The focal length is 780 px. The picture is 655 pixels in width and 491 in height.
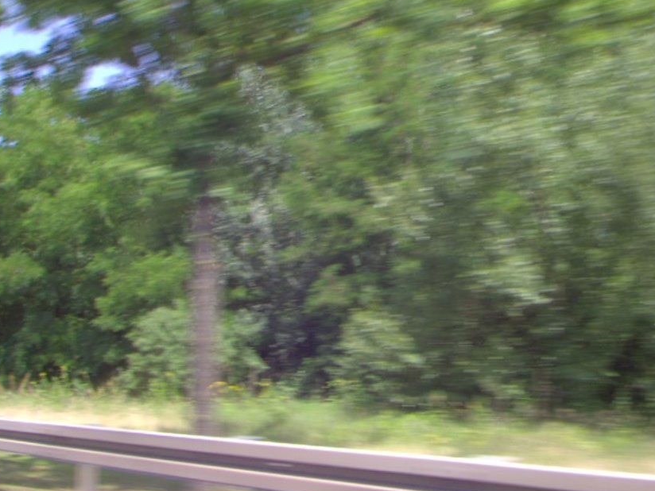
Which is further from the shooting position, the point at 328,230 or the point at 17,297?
the point at 17,297

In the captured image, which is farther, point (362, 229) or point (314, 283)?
point (314, 283)

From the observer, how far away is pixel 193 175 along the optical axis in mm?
6571

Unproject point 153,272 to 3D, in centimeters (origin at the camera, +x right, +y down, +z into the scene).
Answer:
(-450, 69, 2018)

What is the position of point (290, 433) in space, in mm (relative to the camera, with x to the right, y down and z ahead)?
(-557, 2746, 11662)

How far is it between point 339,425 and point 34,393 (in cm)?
1020

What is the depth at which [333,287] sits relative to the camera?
1705 centimetres

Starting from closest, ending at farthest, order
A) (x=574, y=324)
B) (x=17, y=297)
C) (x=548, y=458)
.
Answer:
(x=548, y=458)
(x=574, y=324)
(x=17, y=297)

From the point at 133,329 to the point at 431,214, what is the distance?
12038 millimetres

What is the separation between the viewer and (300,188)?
764 inches

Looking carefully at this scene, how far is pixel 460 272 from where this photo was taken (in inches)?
535

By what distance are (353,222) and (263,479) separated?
13.4 metres

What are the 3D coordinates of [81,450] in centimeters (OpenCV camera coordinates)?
(-203, 162, 623)

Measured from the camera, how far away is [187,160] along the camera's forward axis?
672 cm

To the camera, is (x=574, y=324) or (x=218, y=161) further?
(x=574, y=324)

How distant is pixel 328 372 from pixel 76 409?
17.9 feet

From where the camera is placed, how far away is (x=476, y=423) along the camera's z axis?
1083 cm

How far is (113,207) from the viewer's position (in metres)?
21.1

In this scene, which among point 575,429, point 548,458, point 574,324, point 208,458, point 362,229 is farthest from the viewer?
point 362,229

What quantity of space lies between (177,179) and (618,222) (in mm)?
5963

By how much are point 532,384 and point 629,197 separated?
123 inches

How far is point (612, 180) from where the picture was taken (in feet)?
34.2

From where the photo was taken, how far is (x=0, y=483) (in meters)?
8.05
